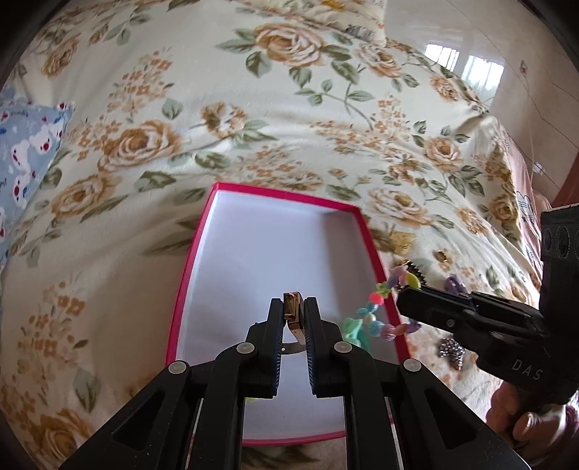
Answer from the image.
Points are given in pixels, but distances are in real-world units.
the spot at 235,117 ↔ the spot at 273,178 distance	17.5 cm
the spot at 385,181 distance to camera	45.6 cm
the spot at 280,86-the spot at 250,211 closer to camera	the spot at 250,211
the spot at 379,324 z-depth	13.8 cm
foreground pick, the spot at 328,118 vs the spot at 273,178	the spot at 273,178
